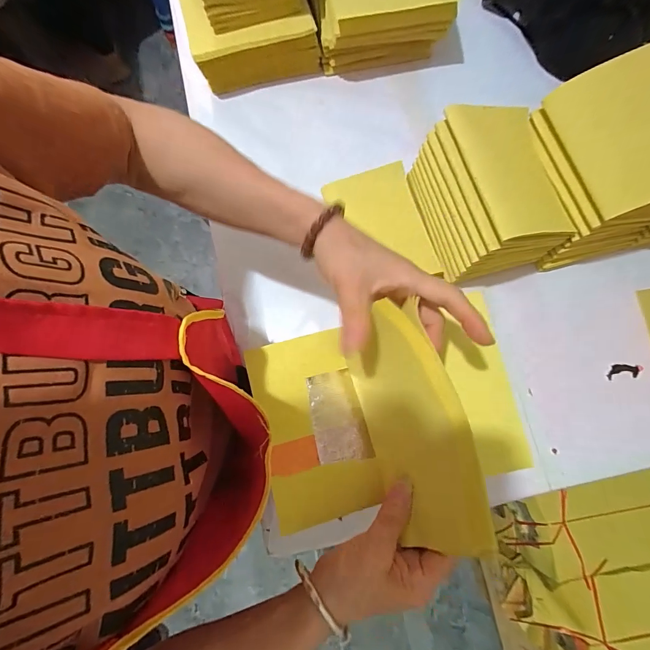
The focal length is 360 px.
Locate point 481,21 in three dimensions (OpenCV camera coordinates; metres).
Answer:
(0.237, -0.461, 0.548)

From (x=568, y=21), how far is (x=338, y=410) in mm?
667

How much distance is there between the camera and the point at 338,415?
0.33 m

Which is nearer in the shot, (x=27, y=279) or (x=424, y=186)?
(x=27, y=279)

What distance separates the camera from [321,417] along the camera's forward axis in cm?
32.0

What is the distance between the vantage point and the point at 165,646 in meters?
0.28

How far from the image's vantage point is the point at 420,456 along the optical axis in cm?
24.6

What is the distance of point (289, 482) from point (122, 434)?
16.8cm

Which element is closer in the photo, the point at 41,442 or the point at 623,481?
the point at 41,442

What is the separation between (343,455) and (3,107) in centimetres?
32.1

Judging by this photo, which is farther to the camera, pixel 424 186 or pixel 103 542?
pixel 424 186

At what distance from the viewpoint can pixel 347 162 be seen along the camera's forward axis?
0.56 m

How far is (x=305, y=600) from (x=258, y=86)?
62.2cm

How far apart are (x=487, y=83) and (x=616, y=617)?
1097 mm

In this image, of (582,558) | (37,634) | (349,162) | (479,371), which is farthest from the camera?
(582,558)

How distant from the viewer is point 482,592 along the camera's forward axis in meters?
1.14

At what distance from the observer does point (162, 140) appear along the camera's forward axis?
0.28 m

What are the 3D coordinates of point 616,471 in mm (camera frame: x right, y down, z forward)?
(339, 171, 419)

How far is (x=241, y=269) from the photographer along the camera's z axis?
45.3 cm

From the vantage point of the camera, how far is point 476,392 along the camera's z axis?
32.6 centimetres

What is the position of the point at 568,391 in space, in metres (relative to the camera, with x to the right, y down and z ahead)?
(0.293, 0.080, 0.435)

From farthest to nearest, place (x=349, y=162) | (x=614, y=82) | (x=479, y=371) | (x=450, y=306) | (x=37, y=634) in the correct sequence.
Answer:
(x=349, y=162)
(x=614, y=82)
(x=479, y=371)
(x=450, y=306)
(x=37, y=634)

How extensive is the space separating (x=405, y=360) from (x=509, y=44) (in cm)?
58.9
